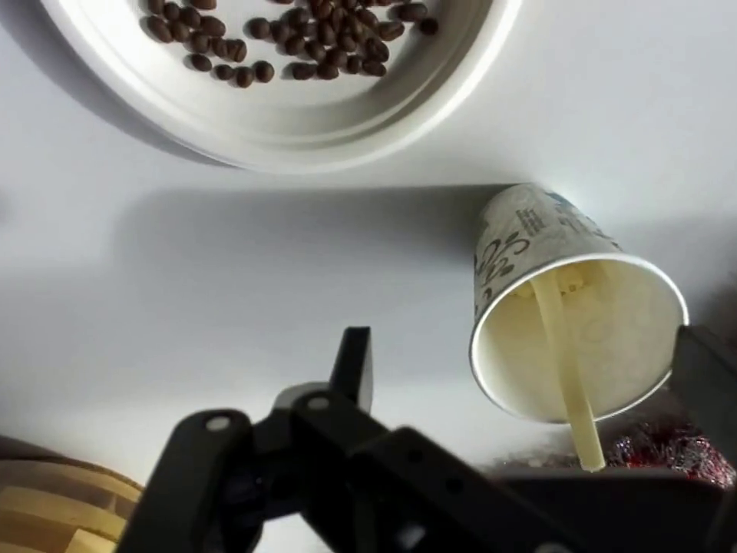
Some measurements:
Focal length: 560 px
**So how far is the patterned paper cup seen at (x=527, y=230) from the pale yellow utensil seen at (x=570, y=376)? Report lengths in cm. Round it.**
7cm

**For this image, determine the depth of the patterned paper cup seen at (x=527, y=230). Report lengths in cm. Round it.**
25cm

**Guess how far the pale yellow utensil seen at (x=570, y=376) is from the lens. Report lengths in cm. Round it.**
25cm

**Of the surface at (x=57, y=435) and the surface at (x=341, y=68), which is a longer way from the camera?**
The surface at (x=57, y=435)

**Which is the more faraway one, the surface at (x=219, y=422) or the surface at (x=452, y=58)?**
The surface at (x=452, y=58)

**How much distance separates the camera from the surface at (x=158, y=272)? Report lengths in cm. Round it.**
34cm

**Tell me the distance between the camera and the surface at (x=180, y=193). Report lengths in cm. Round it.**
32cm

